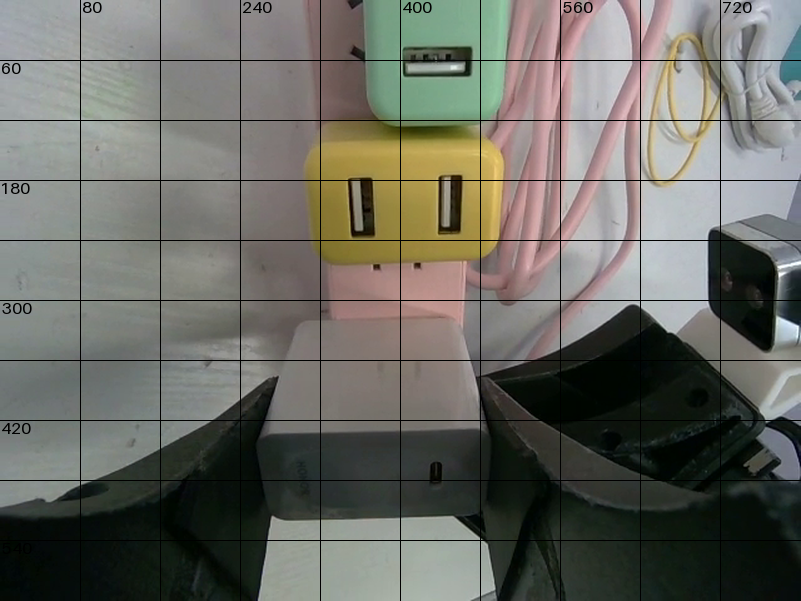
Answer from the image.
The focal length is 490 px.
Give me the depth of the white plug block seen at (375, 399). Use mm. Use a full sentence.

The distance between the lens and the white plug block seen at (375, 399) is 119 millimeters.

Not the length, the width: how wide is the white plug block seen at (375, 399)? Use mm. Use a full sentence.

The white plug block seen at (375, 399) measures 50 millimeters across.

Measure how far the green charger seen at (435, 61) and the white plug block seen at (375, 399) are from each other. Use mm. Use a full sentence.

A string stretched from the green charger seen at (435, 61) to the white plug block seen at (375, 399) would measure 77 millimeters.

